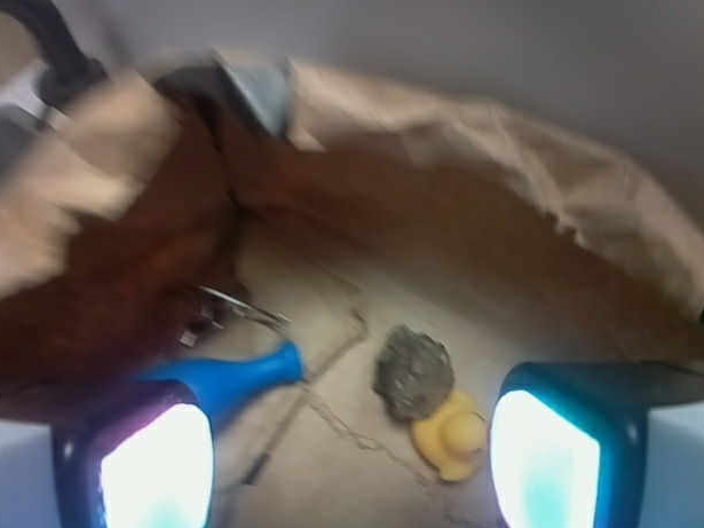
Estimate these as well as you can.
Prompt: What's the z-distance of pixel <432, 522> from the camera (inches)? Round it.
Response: 6

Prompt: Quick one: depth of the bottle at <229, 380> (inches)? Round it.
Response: 6

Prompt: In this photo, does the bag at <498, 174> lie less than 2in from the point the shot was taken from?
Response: no

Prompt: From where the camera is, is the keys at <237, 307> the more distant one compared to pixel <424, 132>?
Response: yes

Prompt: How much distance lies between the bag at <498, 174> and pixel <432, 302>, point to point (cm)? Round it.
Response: 8

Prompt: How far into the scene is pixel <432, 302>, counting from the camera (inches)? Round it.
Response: 7

